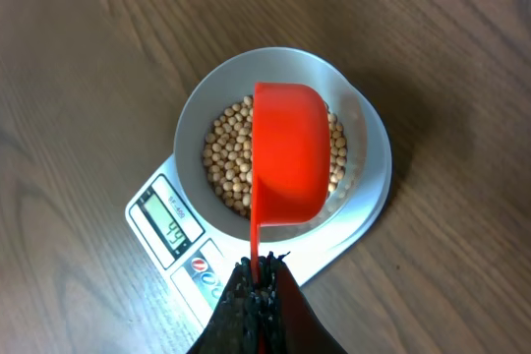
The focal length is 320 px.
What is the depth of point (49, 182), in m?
0.355
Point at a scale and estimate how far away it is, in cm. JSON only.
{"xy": [194, 254], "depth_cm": 26.8}
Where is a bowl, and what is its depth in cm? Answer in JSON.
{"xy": [275, 64], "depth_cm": 20.3}
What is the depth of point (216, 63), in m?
0.303
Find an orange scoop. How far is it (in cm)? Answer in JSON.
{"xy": [290, 124], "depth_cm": 11.7}
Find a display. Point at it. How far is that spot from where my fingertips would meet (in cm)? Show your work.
Where the fingertips would meet: pixel (250, 292), depth ≈ 9.5 cm
Display: pixel (172, 234), depth ≈ 27.9 cm
Ahead = object depth − fingertip depth = 27.9 − 9.5 = 18.4 cm
Right of the fingertips ≈ -6.9 cm
Down from the fingertips ≈ 1.7 cm
Total distance = √(ahead² + right² + down²) = √(18.4² + (-6.9)² + 1.7²) = 19.7 cm
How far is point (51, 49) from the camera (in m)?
0.377
